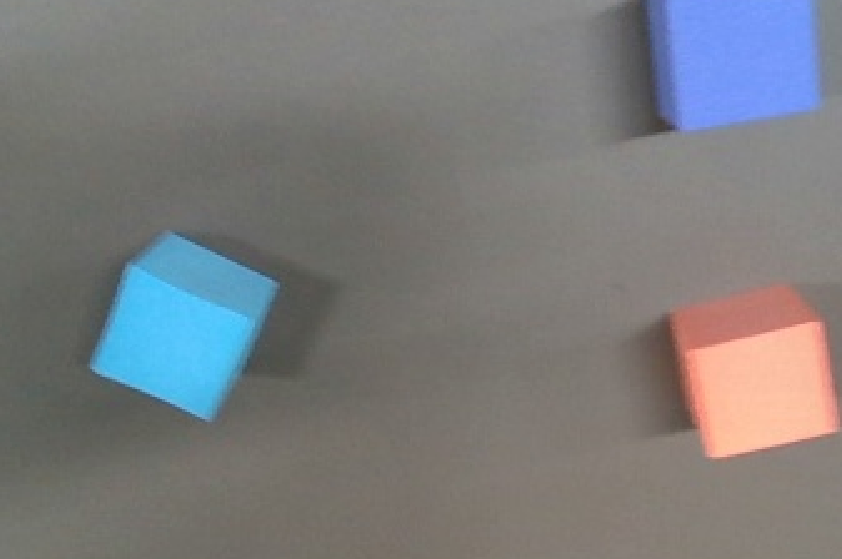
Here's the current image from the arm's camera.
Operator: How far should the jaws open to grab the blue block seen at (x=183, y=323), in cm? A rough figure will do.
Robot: 7 cm
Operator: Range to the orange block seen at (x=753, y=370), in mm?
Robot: 464 mm
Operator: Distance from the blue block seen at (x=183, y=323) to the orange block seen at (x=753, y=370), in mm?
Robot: 269 mm
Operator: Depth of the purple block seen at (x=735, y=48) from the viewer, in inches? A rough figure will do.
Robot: 16 in
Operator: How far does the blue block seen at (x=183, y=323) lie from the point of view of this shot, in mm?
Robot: 446 mm
